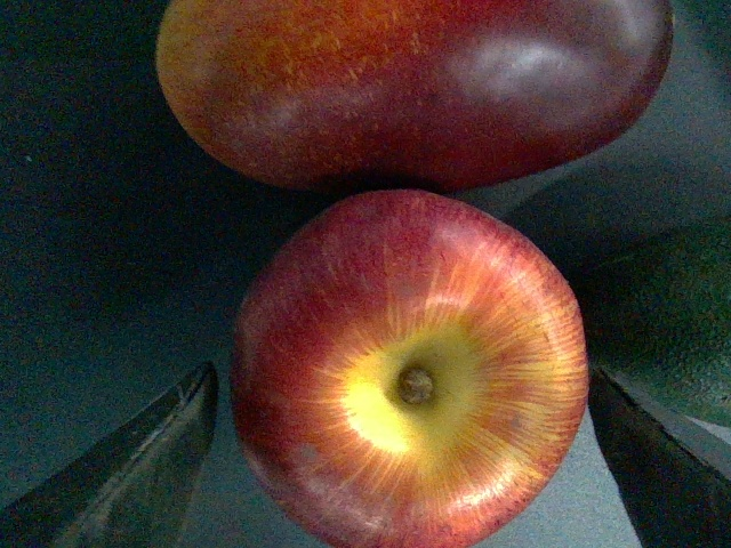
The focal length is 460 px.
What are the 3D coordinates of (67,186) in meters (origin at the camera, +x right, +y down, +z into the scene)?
(-0.091, -0.028, 0.138)

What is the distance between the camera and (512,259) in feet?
0.262

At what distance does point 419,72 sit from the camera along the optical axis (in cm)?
8.0

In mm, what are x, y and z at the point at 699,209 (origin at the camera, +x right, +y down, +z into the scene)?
(97, -20, 131)

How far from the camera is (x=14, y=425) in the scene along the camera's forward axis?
140mm

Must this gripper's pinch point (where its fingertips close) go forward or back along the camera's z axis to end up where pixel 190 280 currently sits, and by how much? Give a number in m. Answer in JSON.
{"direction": "forward", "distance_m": 0.035}

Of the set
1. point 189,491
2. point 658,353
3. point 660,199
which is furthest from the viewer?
point 660,199

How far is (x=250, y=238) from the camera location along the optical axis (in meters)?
0.135

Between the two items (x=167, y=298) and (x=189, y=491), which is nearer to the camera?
(x=189, y=491)

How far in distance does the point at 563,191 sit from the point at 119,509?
0.129m

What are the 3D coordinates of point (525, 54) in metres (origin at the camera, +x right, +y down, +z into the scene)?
(0.028, -0.040, 0.079)

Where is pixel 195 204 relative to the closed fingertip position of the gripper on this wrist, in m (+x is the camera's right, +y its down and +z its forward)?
(-0.059, -0.045, 0.035)

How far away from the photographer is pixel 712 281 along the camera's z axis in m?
0.091

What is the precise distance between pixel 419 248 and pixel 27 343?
0.432ft

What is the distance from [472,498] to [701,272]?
0.219ft

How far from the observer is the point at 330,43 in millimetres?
78

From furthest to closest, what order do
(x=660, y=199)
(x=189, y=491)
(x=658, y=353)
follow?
(x=660, y=199) → (x=658, y=353) → (x=189, y=491)

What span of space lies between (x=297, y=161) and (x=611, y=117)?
65 mm

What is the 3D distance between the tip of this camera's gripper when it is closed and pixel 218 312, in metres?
0.064

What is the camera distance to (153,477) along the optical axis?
67mm

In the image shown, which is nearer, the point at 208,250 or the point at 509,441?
the point at 509,441

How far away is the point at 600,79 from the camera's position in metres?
0.084

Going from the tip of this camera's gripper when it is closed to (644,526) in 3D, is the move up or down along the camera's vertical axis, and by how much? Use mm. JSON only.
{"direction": "down", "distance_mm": 19}

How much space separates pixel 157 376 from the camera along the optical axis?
0.137 m

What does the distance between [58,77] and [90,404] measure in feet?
0.331

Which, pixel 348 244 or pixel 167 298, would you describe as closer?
pixel 348 244

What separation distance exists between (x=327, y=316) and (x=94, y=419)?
10.7cm
